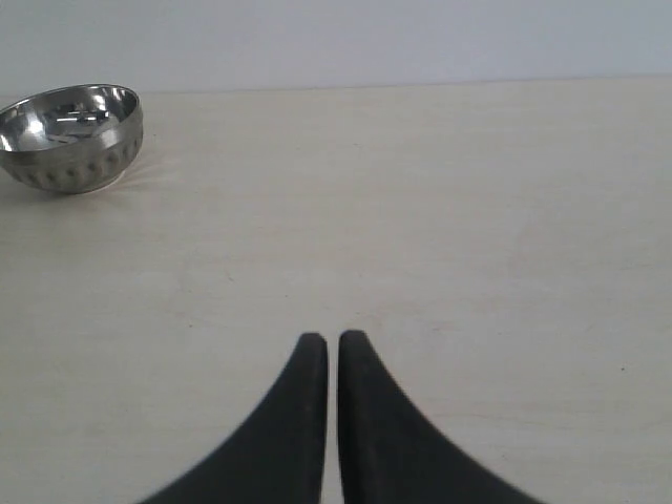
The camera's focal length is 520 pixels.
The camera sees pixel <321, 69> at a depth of 64 centimetres.
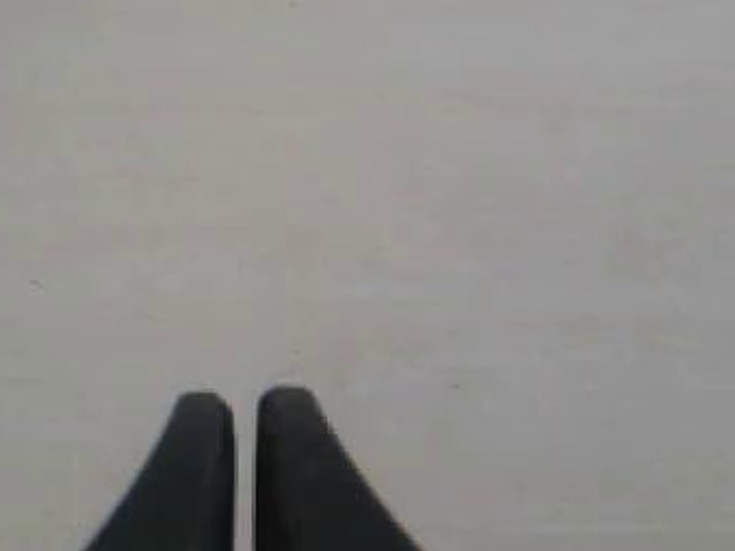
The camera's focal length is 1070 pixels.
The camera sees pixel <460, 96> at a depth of 46 centimetres.
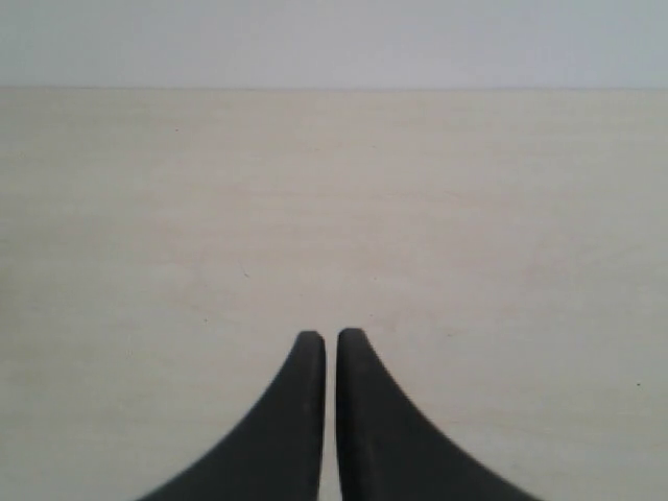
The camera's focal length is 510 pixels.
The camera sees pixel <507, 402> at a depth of 29 centimetres.
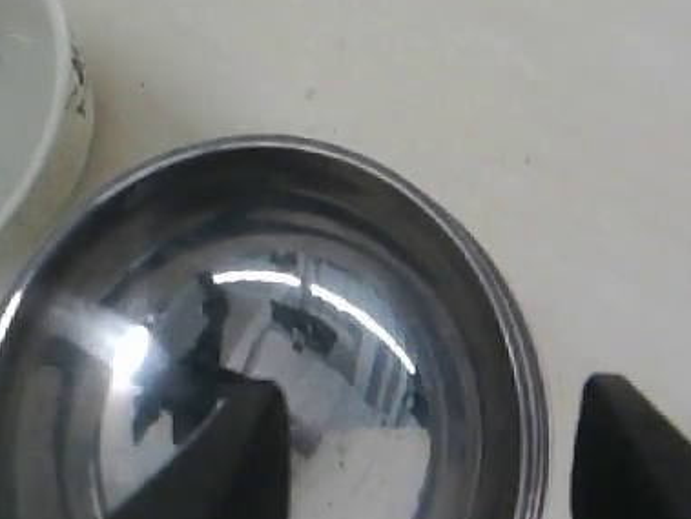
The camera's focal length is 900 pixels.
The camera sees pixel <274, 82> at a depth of 32 centimetres.
